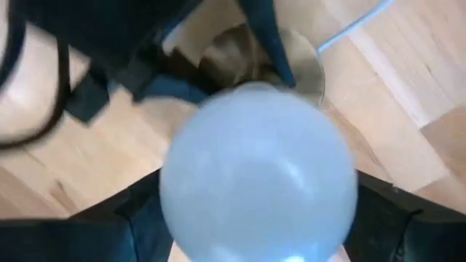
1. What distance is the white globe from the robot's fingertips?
Approx. 47 mm.
